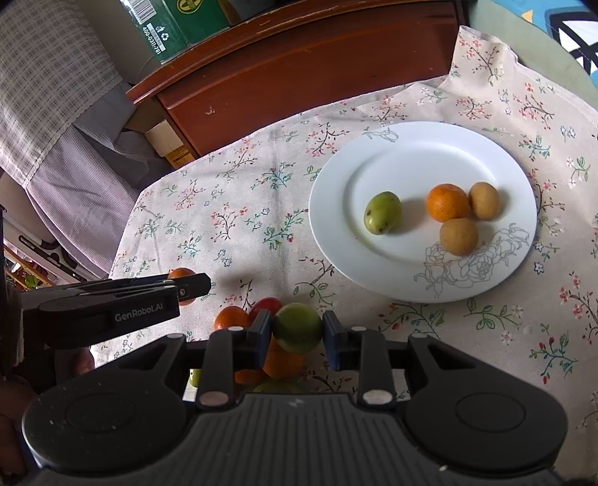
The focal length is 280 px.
In camera coordinates, the white plate at <392, 157> has a depth of 26.0 centimeters.
In this image, the depth of point <289, 175> is roughly 30.9 centimeters.
In this photo, of point <131, 241> and the green fruit at <297, 328>, the one closer to the camera is the green fruit at <297, 328>.
The distance between the lens and point <271, 103> is 35.0 centimeters.
The z-distance from the camera to point <206, 106> is 34.6 centimeters.
The distance separating point <271, 103> and the green fruit at <297, 328> is roughly 32.9 centimeters.
The depth of point <127, 169> exceeds that of point <474, 119> by 25.8 centimeters.
The camera sees point <528, 327> at a depth of 13.4 centimeters.
